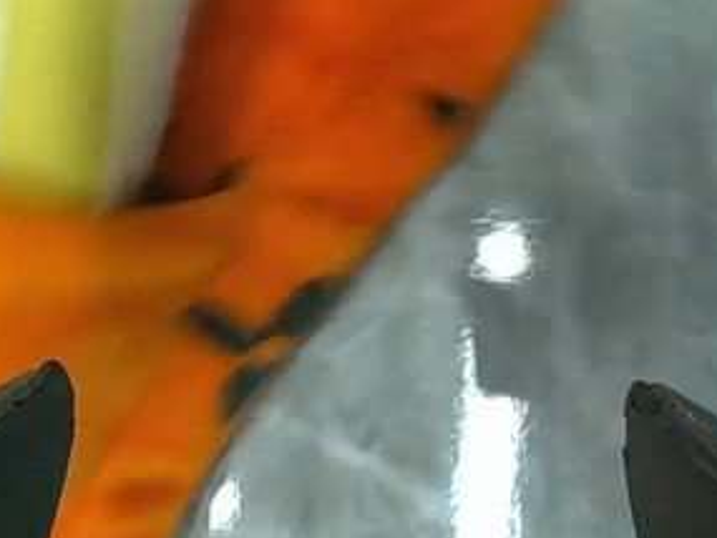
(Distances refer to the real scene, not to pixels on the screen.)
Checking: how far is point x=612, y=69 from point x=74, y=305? 15.0 centimetres
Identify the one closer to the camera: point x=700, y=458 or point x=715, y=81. point x=700, y=458
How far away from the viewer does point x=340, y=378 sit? 28.7 centimetres
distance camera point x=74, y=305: 23.9 centimetres
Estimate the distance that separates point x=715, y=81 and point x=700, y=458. 16.1 centimetres
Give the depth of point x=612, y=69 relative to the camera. 25.8 centimetres
